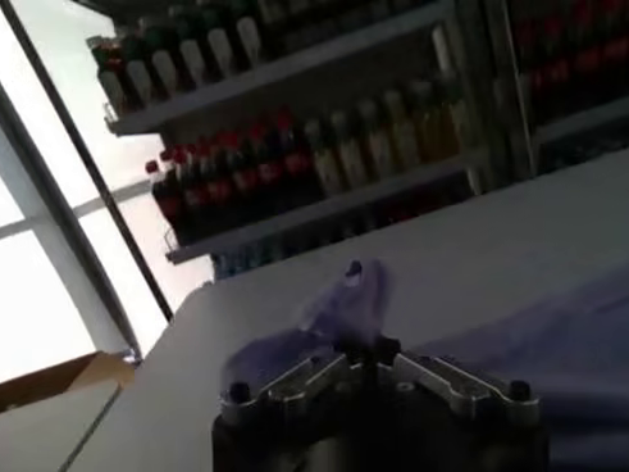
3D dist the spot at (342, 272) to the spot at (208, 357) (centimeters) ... 18
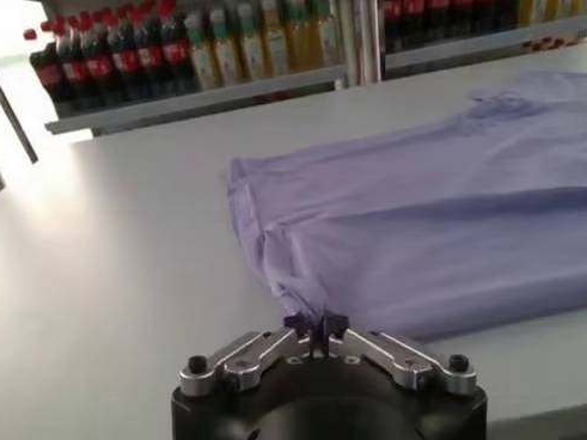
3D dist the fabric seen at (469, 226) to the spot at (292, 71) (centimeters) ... 100
